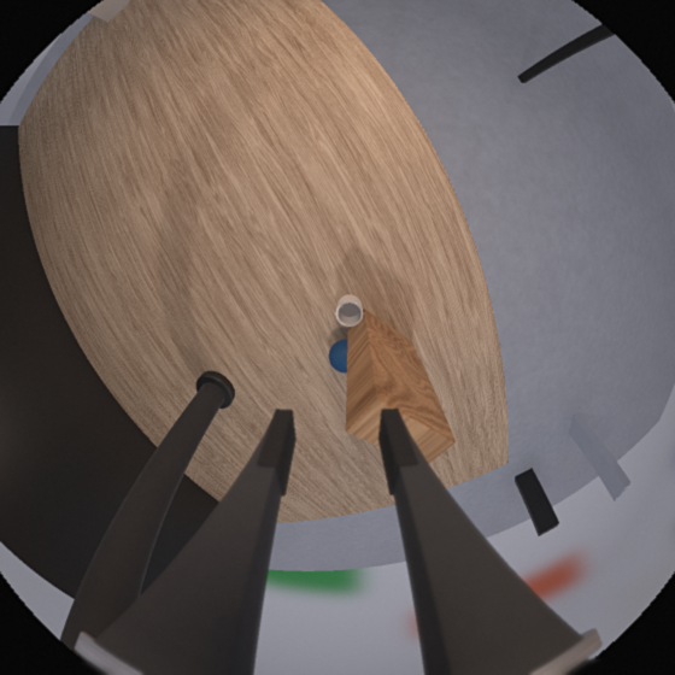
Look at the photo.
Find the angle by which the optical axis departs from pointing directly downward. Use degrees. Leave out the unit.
25

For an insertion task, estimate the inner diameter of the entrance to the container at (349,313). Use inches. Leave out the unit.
1.4

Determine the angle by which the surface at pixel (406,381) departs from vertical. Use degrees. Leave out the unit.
0

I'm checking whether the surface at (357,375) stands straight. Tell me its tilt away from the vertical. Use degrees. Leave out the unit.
0

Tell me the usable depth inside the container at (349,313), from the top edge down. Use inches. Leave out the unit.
1.3

